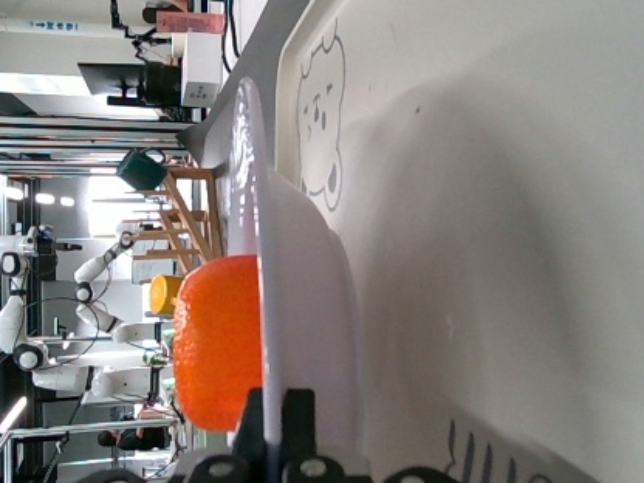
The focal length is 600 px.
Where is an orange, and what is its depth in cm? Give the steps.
Pixel: (215, 318)
Edges: (217, 259), (217, 431)
Span in pixels = 431 - 259 = 172 px
Actual span ~ 5.9 cm
Distance from the camera = focal length * actual span / span in pixels = 600 * 5.9 / 172 = 20.6 cm
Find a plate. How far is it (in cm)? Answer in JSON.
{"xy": [311, 335], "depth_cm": 16.6}
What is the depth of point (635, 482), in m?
0.110
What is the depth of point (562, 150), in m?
0.133
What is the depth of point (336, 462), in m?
0.121
